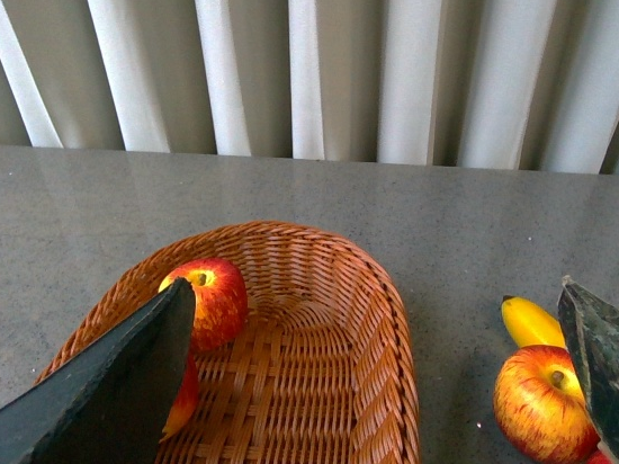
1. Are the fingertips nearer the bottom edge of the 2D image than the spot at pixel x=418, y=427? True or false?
False.
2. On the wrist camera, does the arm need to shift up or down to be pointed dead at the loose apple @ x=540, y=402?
Shift down, then it points at the loose apple @ x=540, y=402.
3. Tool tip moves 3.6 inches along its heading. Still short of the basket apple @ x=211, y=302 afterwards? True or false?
True.
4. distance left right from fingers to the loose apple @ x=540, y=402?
About 4.9 inches to the right, I think.
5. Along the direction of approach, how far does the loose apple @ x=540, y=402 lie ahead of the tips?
Still 4.1 inches.
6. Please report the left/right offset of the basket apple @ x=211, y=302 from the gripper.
Best guess: 3.9 inches to the left.
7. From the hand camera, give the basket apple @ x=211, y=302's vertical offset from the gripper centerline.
6.5 inches down in the wrist view.
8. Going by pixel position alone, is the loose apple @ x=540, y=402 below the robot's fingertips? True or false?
True.
